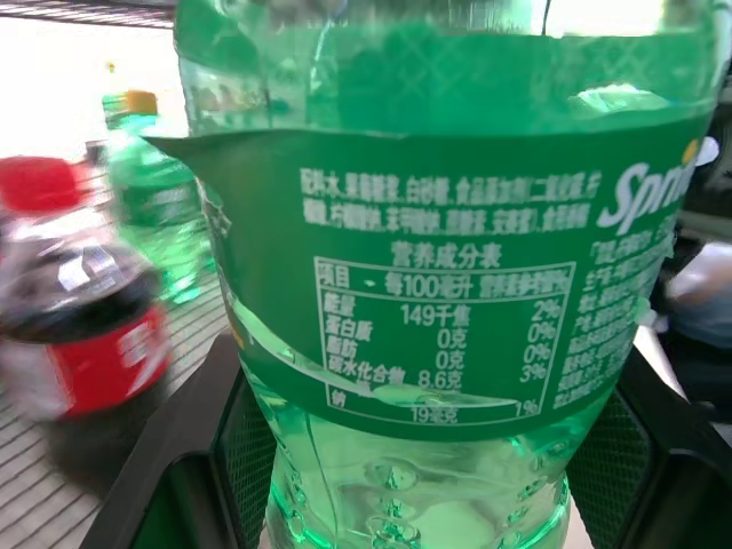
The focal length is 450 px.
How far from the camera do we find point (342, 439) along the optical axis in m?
0.06

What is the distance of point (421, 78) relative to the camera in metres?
0.04

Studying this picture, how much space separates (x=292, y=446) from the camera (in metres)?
0.07

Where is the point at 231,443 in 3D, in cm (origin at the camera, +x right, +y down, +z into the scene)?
(-1.8, 2.3, 6.2)

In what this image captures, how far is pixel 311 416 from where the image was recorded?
0.06m

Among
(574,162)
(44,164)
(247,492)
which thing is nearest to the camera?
(574,162)

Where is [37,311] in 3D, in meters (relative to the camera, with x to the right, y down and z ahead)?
(-0.118, 0.013, 0.160)

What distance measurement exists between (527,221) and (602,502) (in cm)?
4.7

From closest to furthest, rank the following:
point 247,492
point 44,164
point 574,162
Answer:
1. point 574,162
2. point 247,492
3. point 44,164

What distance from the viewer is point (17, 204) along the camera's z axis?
0.511 feet

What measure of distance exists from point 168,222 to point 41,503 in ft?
0.61

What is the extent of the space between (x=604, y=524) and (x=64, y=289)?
0.18 meters

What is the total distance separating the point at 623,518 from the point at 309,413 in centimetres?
4.7

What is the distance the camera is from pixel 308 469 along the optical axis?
0.07 m

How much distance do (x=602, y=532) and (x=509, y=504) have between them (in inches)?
0.58

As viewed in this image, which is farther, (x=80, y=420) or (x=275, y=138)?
(x=80, y=420)

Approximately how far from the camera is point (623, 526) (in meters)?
0.06

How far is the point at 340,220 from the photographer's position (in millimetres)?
52

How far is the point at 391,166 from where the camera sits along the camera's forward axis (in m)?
0.05

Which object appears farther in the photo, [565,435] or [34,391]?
[34,391]

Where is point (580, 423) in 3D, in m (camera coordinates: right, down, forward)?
(0.030, 0.020, 0.062)
